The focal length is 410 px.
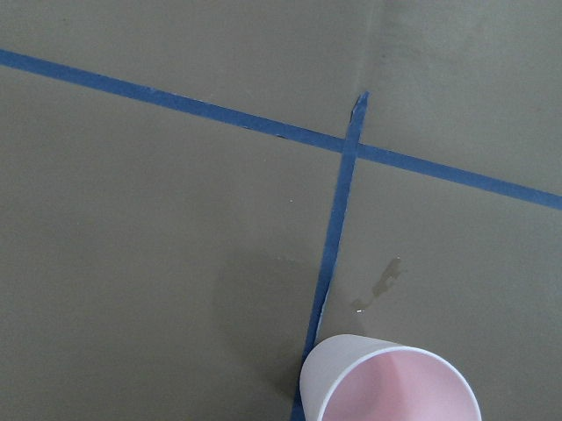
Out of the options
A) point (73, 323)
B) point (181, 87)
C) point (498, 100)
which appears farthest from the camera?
point (498, 100)

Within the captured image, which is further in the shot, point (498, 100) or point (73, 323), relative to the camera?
point (498, 100)

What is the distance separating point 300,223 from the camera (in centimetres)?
26.3

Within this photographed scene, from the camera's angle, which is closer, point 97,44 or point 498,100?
point 97,44

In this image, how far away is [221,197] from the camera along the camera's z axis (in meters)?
0.256

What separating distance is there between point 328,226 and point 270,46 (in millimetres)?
126

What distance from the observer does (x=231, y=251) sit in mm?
254

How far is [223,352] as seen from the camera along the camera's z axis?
0.811 feet

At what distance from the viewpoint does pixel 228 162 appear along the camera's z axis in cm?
25.9

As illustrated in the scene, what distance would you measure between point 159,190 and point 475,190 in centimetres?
21.3

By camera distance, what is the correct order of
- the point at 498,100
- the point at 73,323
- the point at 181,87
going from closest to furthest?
1. the point at 73,323
2. the point at 181,87
3. the point at 498,100

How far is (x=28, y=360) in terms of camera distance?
0.230 m

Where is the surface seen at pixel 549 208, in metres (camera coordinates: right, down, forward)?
(0.192, -0.003, 0.292)

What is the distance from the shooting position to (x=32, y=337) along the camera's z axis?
0.760 feet

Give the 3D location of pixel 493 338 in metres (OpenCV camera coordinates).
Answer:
(0.143, 0.085, 0.275)

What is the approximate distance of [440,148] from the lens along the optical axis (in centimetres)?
28.3

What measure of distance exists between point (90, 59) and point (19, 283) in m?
0.141

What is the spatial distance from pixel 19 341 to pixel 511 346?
1.013 ft

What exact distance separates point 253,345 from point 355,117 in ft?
0.534

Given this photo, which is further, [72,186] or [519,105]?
[519,105]

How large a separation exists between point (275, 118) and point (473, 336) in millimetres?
196

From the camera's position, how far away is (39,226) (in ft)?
0.781

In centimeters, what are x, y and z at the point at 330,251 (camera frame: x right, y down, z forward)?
(3.2, 2.5, 26.4)
